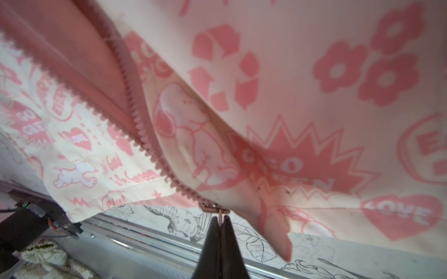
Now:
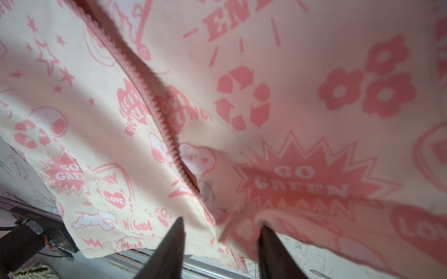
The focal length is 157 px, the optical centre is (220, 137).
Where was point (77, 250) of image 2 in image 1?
[81, 231]
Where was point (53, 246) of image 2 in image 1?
[57, 227]
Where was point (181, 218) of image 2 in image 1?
moved
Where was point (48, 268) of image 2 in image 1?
[54, 244]
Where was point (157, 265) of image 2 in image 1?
on the gripper
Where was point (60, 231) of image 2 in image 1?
[62, 214]
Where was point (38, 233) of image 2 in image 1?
[41, 215]
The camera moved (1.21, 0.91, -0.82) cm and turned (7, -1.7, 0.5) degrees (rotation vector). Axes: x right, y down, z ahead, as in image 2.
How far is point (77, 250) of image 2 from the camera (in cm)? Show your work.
In image 1: (81, 231)
Lens distortion: small, but non-square pixels can throw off triangulation
Depth by eye ≈ 31.8 cm
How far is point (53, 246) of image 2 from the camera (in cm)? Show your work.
In image 1: (57, 227)
Lens distortion: small, but non-square pixels can throw off triangulation
Depth by eye ≈ 32.8 cm
